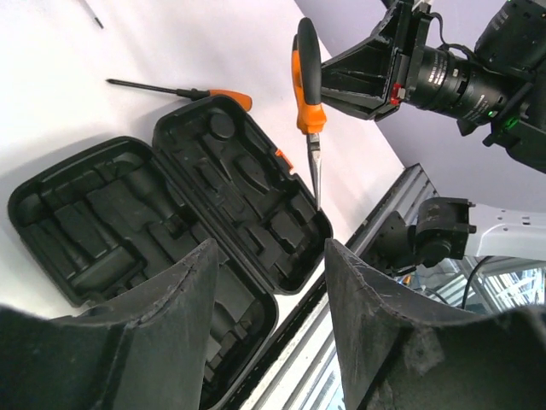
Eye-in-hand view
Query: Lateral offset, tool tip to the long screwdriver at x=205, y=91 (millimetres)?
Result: left 90 millimetres
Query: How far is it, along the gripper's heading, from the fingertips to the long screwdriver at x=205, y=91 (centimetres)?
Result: around 31.9 centimetres
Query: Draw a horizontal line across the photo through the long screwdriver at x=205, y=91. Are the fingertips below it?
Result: yes
